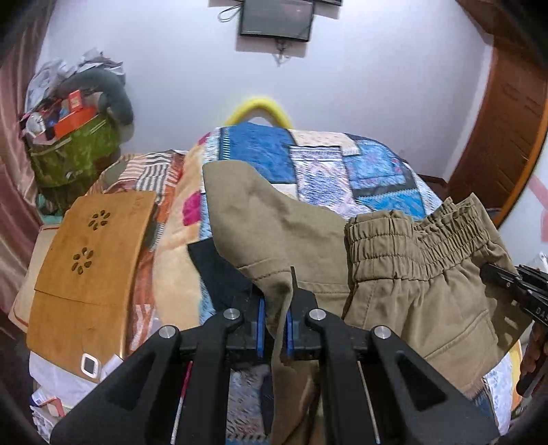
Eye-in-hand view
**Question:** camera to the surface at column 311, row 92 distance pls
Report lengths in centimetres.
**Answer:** 114.9 centimetres

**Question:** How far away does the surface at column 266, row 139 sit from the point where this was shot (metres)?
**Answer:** 0.587 metres

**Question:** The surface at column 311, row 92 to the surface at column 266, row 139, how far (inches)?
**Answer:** 33.3 inches

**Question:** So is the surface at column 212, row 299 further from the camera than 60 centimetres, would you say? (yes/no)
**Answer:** No

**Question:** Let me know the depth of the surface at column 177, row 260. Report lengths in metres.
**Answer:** 0.365 metres

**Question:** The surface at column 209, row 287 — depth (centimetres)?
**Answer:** 34.1 centimetres

